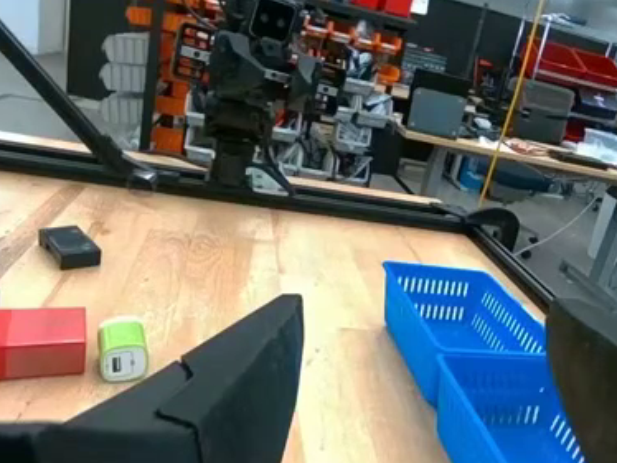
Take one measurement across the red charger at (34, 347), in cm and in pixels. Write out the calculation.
Physical size ~ 4.5 cm
Endpoints: (33, 310), (36, 376)
Size in the image = sqrt((36 - 33)**2 + (376 - 310)**2) = 66 px
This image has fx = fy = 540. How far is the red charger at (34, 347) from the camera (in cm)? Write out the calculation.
Depth = focal length * physical size / size in the image = 540 * 4.5 / 66 = 36.8 cm
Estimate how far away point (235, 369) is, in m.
0.07
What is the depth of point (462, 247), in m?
0.77
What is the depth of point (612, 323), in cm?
8.8
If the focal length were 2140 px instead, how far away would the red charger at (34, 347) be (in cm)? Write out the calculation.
Depth = focal length * physical size / size in the image = 2140 * 4.5 / 66 = 145.9 cm
